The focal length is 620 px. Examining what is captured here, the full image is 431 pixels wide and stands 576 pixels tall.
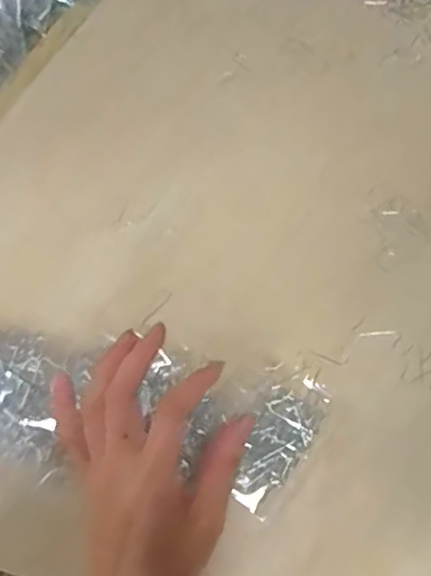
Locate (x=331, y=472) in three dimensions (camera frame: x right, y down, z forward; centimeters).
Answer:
(7.4, 11.9, 38.8)

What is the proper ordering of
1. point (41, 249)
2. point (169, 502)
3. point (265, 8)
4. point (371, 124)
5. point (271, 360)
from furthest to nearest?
point (265, 8), point (371, 124), point (41, 249), point (271, 360), point (169, 502)

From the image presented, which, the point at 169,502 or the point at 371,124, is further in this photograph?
the point at 371,124

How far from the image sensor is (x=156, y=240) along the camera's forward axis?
0.504 meters

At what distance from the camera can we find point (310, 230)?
507 millimetres

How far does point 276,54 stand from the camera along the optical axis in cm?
63.8

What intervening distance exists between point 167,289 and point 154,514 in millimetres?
204

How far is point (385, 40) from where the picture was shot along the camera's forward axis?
2.088ft

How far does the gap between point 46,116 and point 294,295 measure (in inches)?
11.57

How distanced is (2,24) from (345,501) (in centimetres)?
54.2

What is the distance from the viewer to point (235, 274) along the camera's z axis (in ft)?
1.598

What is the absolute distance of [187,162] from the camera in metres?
0.553

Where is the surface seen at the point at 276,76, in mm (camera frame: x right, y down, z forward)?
(62, -207, 619)

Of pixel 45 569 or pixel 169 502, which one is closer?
pixel 169 502

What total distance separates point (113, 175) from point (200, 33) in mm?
218

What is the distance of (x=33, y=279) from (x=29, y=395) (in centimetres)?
10.9

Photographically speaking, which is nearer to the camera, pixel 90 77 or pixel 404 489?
pixel 404 489

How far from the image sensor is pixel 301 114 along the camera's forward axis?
1.924 feet

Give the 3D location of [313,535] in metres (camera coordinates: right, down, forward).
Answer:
(0.060, 0.151, 0.369)

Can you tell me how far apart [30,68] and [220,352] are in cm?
37.7

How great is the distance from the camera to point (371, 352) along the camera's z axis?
0.434 metres

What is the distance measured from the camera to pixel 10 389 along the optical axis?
1.375ft

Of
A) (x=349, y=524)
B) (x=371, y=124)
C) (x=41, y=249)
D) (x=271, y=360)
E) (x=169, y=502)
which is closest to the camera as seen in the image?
(x=169, y=502)
